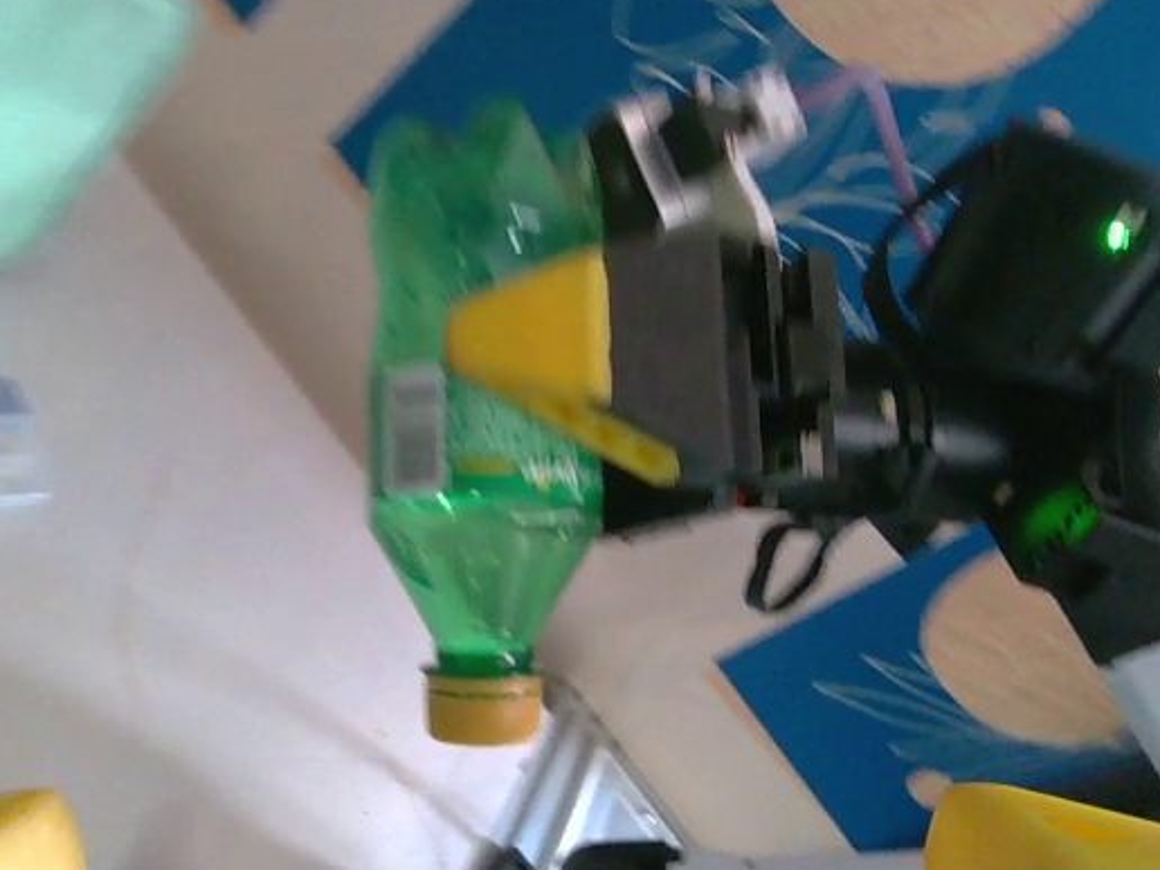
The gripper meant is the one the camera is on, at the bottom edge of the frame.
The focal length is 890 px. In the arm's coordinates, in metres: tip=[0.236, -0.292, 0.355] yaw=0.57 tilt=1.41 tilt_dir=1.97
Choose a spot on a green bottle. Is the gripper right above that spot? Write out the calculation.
Green bottle: at (482, 495)
Going straight down, the gripper lands: below the image
Gap right in the image ≈ 0.031 m
Gap up in the image ≈ 0.117 m
Image right, in the arm's axes = (cos(yaw), sin(yaw)) = (cos(0.57), sin(0.57)) = (0.842, 0.540)
Image up, in the arm's axes = (-sin(yaw), cos(yaw)) = (-0.540, 0.842)
Move = gap right × image right + gap up × image up = 0.031 × (0.842, 0.540) + 0.117 × (-0.540, 0.842) = (-0.037, 0.115) m
Target = tip + move = (0.236, -0.292) + (-0.037, 0.115) = (0.199, -0.177) m
Distance to move = √((-0.037)² + 0.115²) = 0.121 m
Lined up (within 0.02 m)? 0.121 ≥ 0.02, so no
